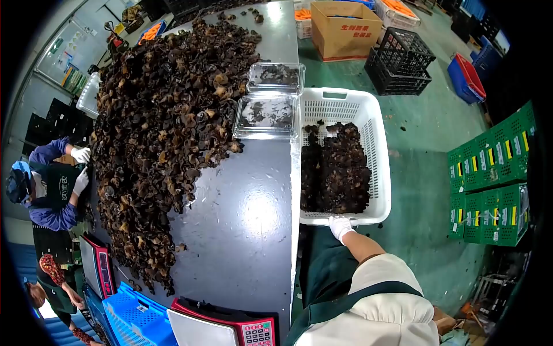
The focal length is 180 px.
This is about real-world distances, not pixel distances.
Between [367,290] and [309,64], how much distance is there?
1.671 m

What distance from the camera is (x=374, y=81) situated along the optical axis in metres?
1.161

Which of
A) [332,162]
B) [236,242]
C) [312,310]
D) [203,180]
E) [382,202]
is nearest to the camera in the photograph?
[312,310]

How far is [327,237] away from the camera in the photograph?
0.565 metres

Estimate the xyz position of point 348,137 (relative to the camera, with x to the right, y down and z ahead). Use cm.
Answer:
(42.6, -20.4, 87.4)

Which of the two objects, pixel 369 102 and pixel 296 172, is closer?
pixel 296 172

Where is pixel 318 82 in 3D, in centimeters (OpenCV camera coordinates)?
(40.9, -79.1, 132.0)

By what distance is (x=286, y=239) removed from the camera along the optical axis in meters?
0.419

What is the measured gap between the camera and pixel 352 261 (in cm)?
40.9

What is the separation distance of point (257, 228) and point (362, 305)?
1.069ft

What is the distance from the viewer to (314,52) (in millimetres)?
1327

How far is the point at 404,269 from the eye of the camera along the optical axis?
190 mm

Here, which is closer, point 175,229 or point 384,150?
point 175,229

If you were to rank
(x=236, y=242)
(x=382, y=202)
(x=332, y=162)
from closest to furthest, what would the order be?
1. (x=236, y=242)
2. (x=382, y=202)
3. (x=332, y=162)

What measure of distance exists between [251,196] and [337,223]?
0.323m

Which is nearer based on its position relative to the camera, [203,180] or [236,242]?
[236,242]

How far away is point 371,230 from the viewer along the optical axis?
3.415 ft

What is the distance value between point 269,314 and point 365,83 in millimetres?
1649

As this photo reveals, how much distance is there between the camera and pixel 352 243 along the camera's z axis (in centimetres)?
41.0

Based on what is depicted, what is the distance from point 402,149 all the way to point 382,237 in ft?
2.266

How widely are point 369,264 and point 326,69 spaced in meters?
1.547

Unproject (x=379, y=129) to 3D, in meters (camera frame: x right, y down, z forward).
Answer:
(0.477, -0.199, 0.644)

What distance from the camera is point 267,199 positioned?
444 mm
